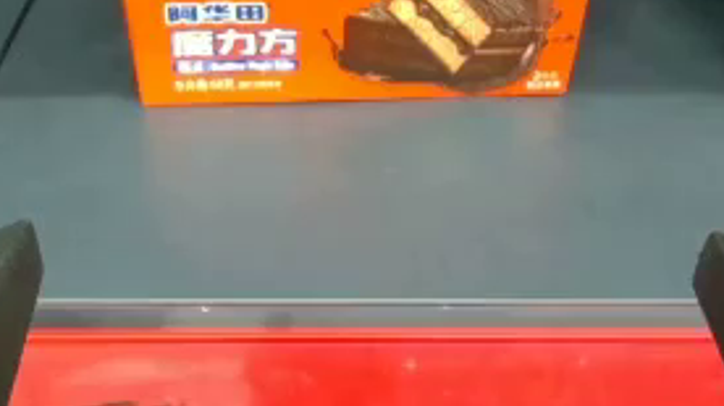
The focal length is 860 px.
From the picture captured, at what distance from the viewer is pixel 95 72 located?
0.378 meters

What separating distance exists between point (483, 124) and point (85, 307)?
0.173m

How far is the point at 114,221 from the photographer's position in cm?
29.9

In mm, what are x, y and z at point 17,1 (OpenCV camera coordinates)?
(-170, -99, 426)

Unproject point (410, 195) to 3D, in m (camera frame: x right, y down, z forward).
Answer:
(0.017, -0.002, 0.316)

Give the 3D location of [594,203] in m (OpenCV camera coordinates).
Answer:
(0.083, 0.001, 0.317)

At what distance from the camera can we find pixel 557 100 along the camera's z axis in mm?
369

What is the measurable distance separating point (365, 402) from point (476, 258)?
2.42 inches

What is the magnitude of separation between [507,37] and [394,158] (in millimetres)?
69

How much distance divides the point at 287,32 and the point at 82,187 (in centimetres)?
9.9

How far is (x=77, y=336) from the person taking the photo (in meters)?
0.259

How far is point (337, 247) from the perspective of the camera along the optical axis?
29.3 cm

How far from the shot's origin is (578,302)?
0.275m

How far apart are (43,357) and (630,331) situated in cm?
18.3

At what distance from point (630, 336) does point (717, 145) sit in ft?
0.382

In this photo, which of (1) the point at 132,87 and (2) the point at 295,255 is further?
(1) the point at 132,87

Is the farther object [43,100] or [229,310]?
[43,100]

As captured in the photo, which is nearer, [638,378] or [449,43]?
[638,378]

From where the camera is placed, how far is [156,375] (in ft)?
0.862

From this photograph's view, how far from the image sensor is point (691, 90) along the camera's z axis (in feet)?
1.243

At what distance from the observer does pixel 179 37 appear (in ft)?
1.107
